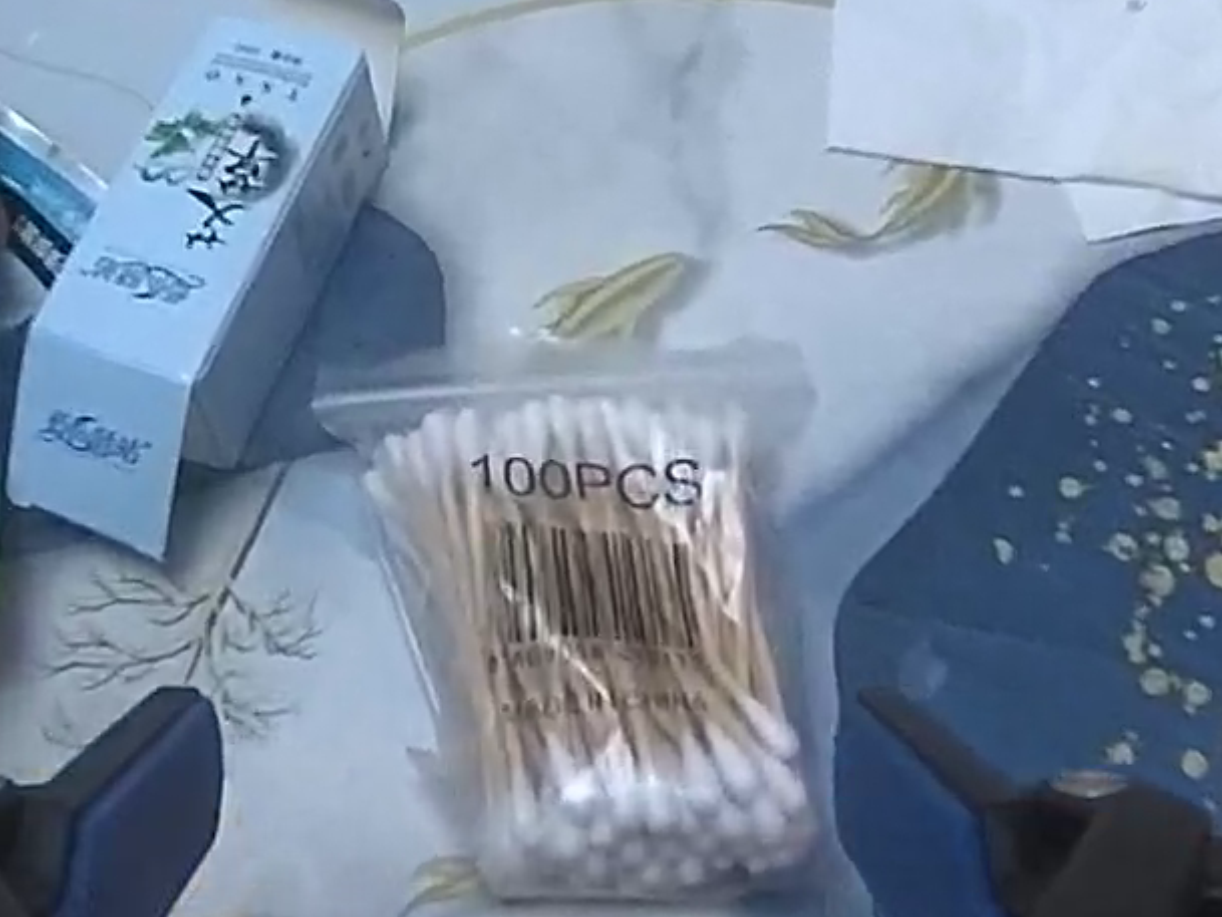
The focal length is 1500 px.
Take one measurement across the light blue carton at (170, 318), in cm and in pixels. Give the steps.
Physical size ≈ 9.0 cm
Edge pixels: (68, 521), (316, 32)
Size in pixels = sqrt((316 - 68)^2 + (521 - 32)^2) = 548 px
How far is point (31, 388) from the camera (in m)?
0.223
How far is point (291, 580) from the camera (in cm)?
23.3
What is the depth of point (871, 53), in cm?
27.9
